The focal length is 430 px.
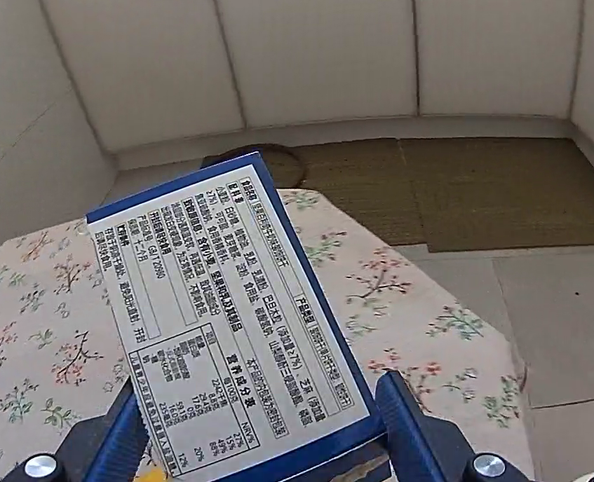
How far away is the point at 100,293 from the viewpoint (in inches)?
15.76

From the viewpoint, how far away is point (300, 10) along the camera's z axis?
80.0 cm

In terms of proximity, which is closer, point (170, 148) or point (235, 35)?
point (235, 35)

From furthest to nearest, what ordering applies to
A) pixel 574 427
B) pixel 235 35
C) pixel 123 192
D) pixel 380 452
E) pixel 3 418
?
pixel 123 192, pixel 235 35, pixel 574 427, pixel 3 418, pixel 380 452

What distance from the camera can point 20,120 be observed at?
738 mm

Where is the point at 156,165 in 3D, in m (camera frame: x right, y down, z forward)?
(-0.378, -0.208, 1.117)

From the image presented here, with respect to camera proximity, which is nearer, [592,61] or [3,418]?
[3,418]

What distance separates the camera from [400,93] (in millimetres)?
918

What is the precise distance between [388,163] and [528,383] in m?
0.589

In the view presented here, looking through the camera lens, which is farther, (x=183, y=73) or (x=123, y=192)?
(x=123, y=192)

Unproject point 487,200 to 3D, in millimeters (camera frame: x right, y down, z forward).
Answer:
(394, -88, 833)

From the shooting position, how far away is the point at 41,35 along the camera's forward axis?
2.572 feet

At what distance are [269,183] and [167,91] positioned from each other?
3.036 feet

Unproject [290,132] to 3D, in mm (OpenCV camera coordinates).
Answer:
(-13, -263, 1029)

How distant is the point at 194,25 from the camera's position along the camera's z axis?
82.6cm

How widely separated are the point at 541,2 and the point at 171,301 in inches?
38.89

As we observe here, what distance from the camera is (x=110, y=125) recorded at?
3.297ft

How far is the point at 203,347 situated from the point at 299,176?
89.3 centimetres

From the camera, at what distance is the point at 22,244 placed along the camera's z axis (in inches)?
19.87

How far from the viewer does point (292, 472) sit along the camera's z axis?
0.092m

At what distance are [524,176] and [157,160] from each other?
91.5 cm

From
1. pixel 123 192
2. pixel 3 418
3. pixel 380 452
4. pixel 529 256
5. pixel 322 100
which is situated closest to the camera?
pixel 380 452
